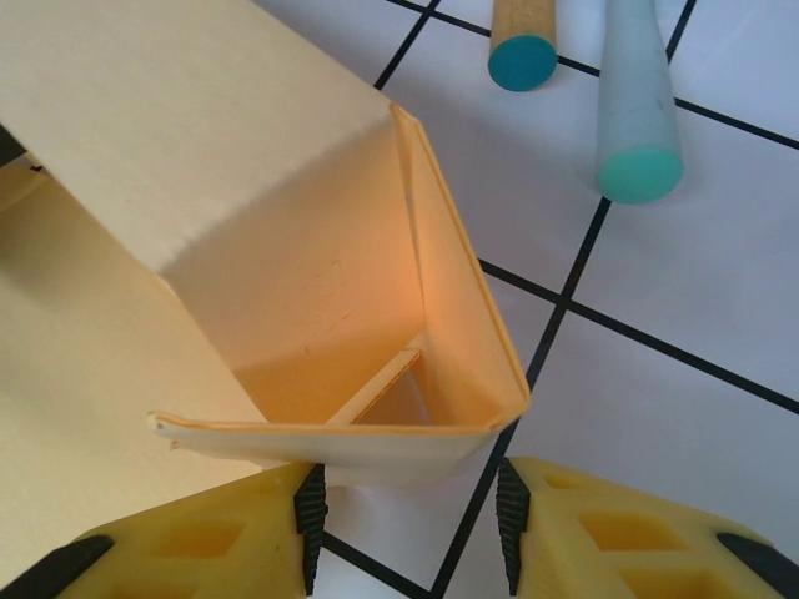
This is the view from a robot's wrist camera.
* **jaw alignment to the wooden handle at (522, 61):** 4.3 cm to the right / 7.2 cm up
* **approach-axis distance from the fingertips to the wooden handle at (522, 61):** 13.6 cm
